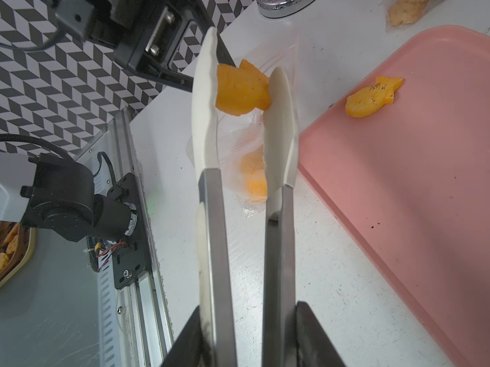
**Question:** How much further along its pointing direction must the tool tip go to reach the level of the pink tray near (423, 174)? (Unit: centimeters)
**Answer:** That'd be 13.9 centimeters.

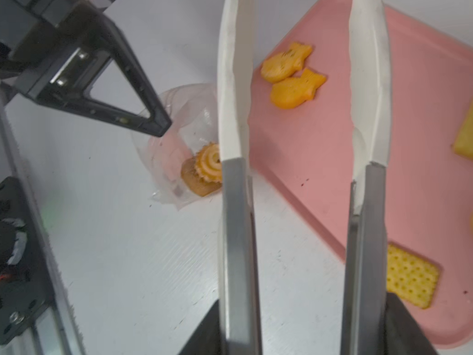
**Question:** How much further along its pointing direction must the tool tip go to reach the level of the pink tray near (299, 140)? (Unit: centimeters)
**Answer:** That'd be 22.3 centimeters.

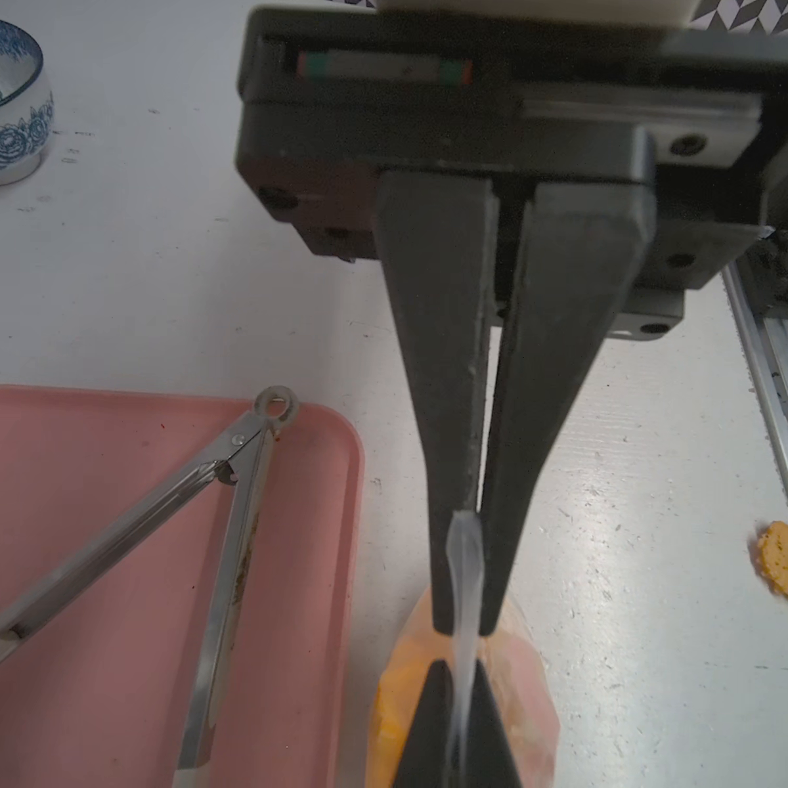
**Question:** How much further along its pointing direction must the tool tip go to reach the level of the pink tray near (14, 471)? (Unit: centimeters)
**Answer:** That'd be 12.5 centimeters.

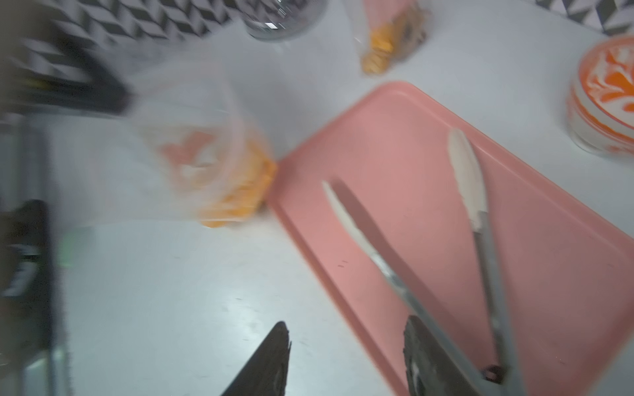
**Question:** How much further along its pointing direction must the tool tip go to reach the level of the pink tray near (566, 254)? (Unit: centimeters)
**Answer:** That'd be 9.2 centimeters.

